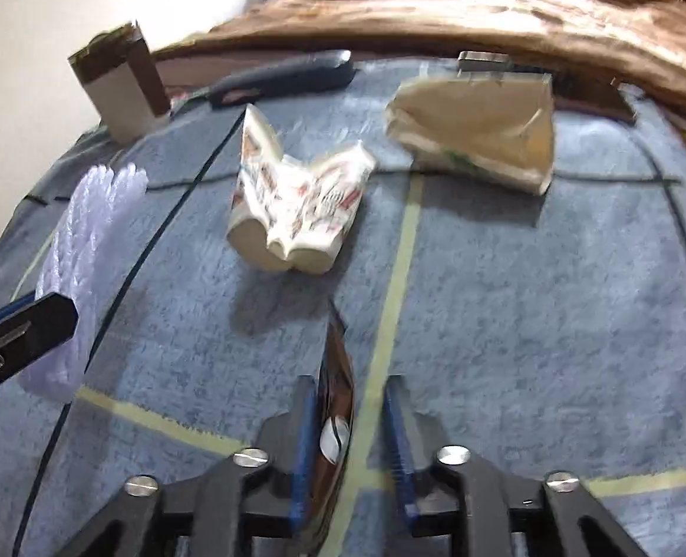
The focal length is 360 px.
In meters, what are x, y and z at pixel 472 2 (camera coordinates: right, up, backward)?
(0.362, 0.790, -0.764)

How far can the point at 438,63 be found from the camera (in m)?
0.282

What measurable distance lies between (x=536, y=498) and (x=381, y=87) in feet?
0.966

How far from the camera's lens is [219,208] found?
0.690 ft

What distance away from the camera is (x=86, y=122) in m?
1.040

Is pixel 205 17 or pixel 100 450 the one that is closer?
pixel 100 450

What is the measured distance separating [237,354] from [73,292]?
0.075 m

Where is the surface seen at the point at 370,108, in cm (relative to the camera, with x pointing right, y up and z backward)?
(2.1, 12.8, -25.3)

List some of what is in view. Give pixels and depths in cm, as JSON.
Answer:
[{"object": "crushed patterned paper cup", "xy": [295, 208], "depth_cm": 15.9}, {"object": "crumpled beige paper bag", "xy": [478, 132], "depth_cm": 16.9}, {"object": "brown snack wrapper", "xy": [333, 409], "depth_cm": 11.3}]

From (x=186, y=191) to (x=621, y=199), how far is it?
274 millimetres

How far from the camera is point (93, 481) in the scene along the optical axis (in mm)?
116

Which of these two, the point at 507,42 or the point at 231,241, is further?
the point at 507,42

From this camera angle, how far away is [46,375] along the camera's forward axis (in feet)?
0.323

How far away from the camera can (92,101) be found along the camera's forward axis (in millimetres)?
286

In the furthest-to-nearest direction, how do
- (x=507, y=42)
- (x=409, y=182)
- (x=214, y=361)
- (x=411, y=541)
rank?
(x=507, y=42) > (x=409, y=182) > (x=214, y=361) > (x=411, y=541)

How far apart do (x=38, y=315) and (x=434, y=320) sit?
0.148 metres

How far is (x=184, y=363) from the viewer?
0.148 metres

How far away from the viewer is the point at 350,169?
0.581ft
